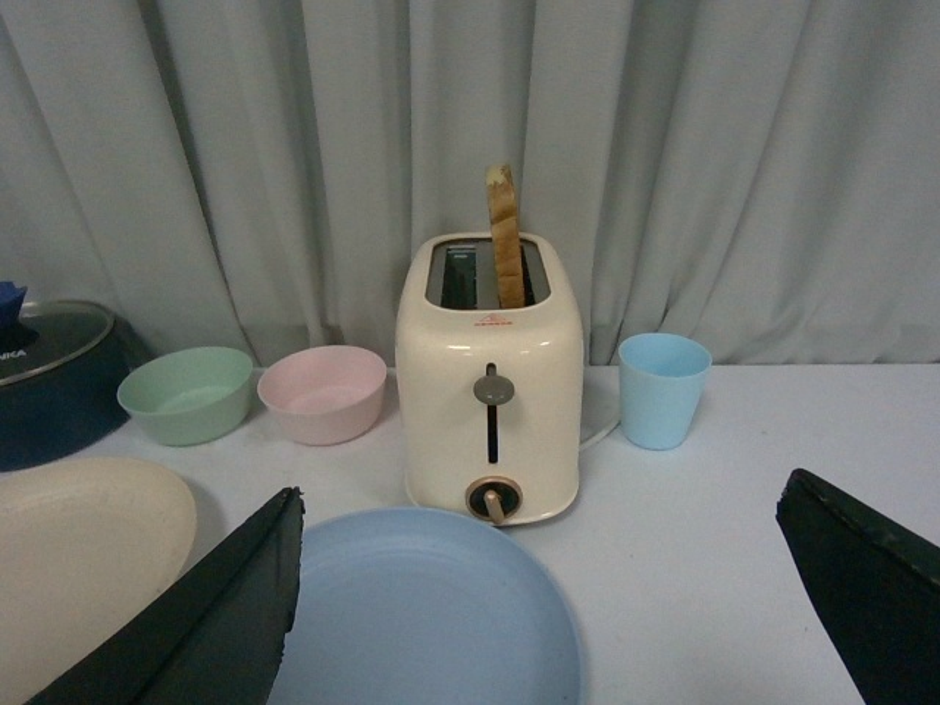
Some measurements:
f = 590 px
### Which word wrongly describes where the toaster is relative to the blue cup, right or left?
right

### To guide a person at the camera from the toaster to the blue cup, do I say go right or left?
right

